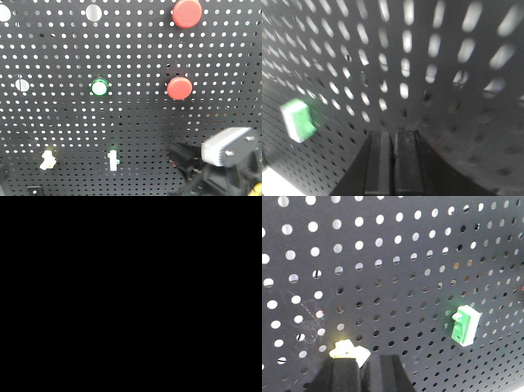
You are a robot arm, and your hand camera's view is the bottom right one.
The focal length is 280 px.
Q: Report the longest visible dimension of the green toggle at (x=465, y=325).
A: 3.7 cm
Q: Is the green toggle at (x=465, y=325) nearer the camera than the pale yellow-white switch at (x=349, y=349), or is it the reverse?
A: the pale yellow-white switch
